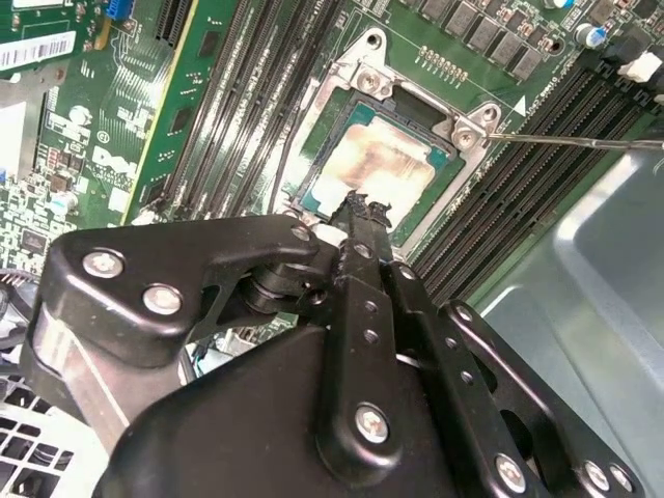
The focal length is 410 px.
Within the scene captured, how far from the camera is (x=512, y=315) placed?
0.201m

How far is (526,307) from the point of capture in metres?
0.195

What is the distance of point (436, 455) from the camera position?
0.231ft

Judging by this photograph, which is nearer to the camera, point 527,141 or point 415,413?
point 415,413

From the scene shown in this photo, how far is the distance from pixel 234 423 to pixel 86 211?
178mm

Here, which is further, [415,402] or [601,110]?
[601,110]

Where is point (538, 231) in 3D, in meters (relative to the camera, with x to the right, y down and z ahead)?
(0.101, -0.007, 0.198)

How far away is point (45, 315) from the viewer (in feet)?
0.221

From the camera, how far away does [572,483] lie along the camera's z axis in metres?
0.078

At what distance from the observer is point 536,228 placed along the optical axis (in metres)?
0.197

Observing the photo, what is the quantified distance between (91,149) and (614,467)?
0.209 m

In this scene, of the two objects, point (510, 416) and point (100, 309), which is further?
point (510, 416)

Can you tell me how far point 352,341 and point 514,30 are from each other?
0.138 meters

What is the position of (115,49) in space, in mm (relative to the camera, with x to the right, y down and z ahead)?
(-82, -76, 156)

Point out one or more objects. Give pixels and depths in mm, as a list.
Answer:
- cpu [384, 162]: 171 mm

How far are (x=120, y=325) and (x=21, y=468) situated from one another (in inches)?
8.70

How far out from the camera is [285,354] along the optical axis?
0.247 feet

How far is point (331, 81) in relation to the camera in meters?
0.161
